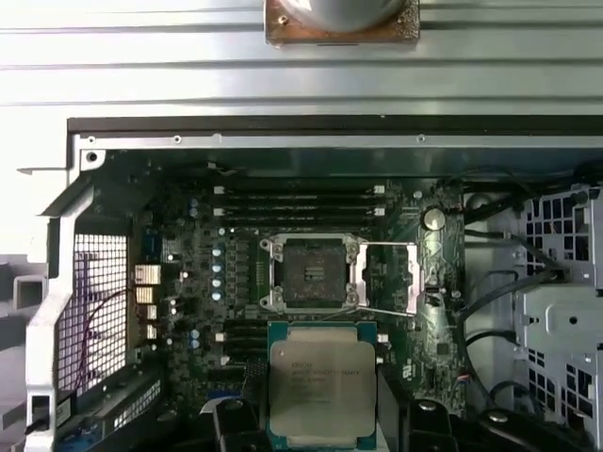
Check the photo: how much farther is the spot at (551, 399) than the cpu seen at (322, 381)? 6.8 in
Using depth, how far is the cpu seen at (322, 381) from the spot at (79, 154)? 7.2 in
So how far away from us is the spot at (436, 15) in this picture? 15.1 in
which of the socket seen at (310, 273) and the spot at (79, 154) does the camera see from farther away the socket seen at (310, 273)
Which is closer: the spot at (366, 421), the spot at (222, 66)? the spot at (366, 421)
